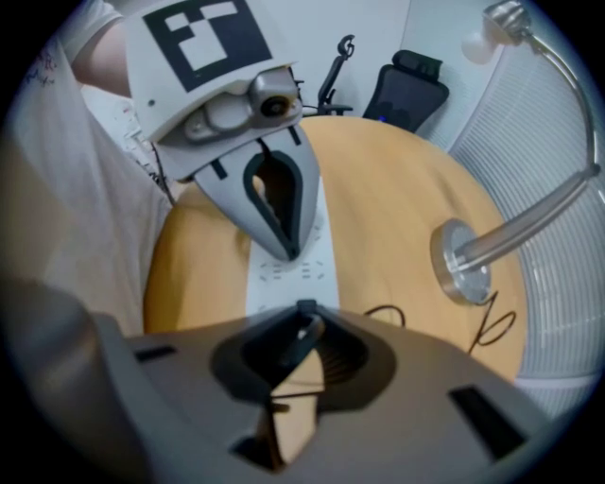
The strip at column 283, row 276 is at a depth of 15 cm.
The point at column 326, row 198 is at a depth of 22 cm.
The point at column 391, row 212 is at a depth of 22 cm.
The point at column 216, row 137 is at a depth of 7 cm.
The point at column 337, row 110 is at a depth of 79 cm.
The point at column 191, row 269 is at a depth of 17 cm.
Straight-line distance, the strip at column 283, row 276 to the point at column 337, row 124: 47 cm.
